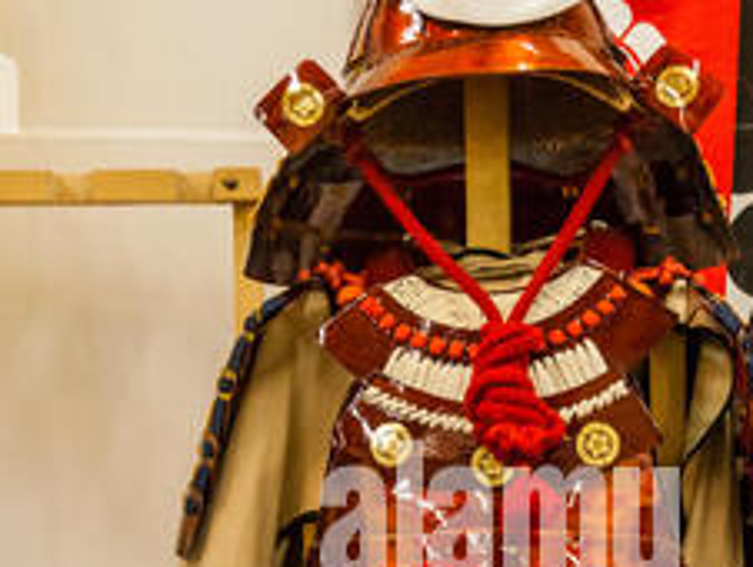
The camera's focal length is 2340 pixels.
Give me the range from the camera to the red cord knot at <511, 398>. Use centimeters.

Maybe 173.2cm.

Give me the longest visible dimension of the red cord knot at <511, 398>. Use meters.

Best guess, 0.106m.

